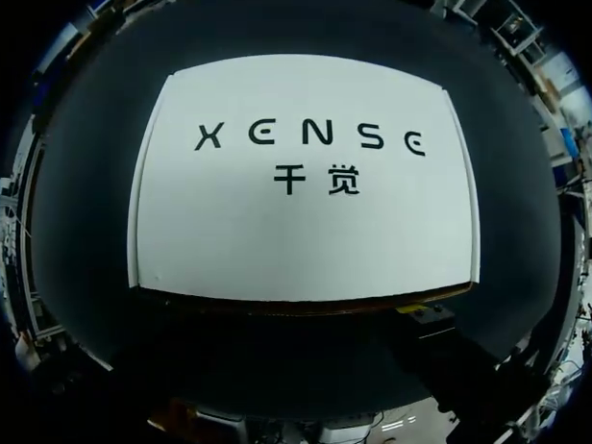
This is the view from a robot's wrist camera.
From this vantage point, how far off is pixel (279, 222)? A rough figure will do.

approx. 4 inches

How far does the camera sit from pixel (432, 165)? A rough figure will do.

approx. 4 inches

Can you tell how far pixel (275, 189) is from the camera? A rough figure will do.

approx. 4 inches

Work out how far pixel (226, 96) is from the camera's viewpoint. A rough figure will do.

approx. 4 inches

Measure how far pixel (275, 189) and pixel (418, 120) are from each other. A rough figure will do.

approx. 4 inches

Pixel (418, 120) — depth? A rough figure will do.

approx. 4 inches

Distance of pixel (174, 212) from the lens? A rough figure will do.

approx. 4 inches

